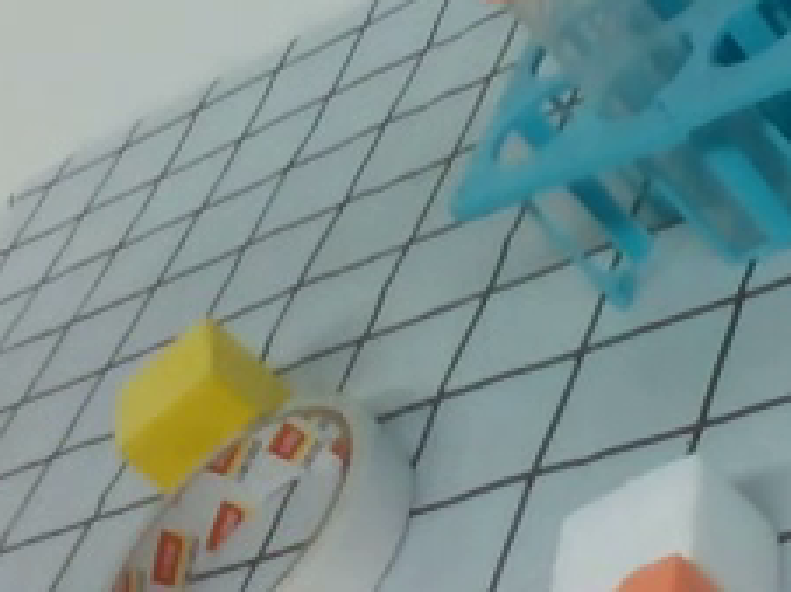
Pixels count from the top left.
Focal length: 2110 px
In the image, should the small yellow block at column 201, row 387 move up or down to reach the tape roll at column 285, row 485? Answer: down
Hey, can you tell me if the small yellow block at column 201, row 387 is wider than 0.083 meters? Write 1 for yes and 0 for no. Answer: 0
